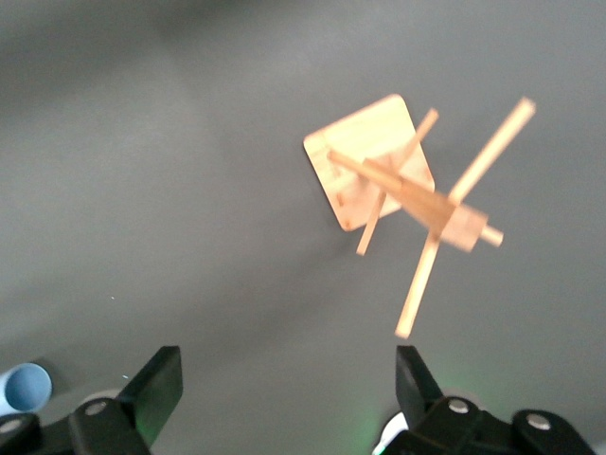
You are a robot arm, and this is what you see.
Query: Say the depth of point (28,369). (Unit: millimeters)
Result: 623
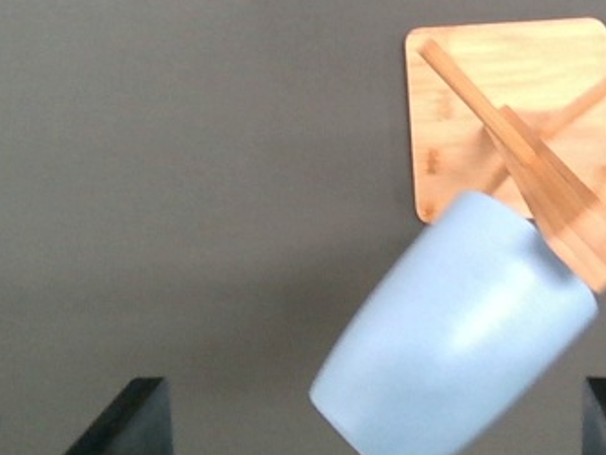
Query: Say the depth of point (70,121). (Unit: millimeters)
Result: 622
